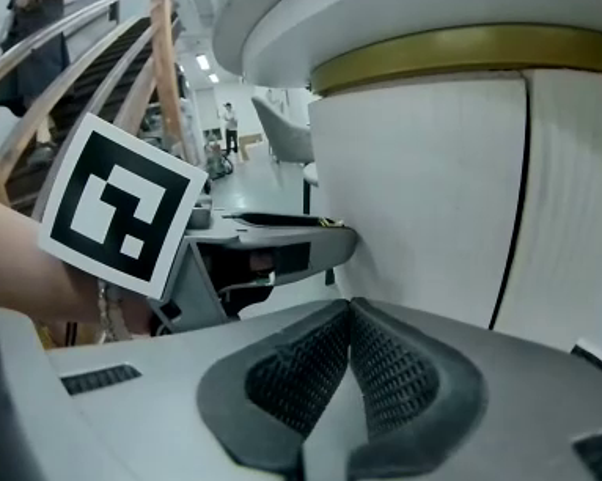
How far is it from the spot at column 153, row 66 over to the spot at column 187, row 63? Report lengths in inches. 95.8 in
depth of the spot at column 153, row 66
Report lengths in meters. 1.783 m
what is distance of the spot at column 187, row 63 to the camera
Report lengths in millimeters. 3524 mm
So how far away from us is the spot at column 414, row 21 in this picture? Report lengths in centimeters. 8.0 cm
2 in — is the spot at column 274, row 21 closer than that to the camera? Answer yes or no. no
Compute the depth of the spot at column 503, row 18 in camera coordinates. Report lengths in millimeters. 59 mm
